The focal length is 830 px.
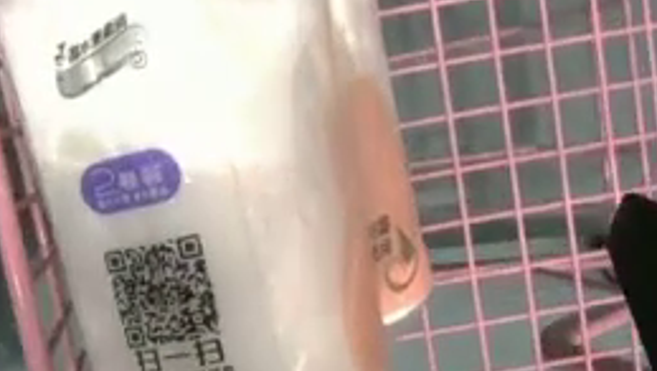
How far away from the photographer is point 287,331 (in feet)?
0.664

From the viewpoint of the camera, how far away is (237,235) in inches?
7.68

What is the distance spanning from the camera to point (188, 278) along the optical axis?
193 millimetres

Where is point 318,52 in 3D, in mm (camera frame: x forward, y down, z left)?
(218, -33, 4)

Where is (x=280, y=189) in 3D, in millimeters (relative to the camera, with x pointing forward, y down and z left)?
(201, 1, 13)

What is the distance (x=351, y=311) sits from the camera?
0.220m

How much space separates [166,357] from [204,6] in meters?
0.082

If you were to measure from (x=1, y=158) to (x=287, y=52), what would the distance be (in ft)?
0.265

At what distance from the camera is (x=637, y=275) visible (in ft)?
0.426

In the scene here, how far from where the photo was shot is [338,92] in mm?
234

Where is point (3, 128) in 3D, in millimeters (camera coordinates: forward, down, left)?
(219, -15, 88)

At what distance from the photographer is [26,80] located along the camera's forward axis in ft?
0.633

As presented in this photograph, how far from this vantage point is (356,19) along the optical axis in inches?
10.06

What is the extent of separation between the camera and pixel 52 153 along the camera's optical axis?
194mm

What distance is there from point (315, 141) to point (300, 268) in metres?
0.032
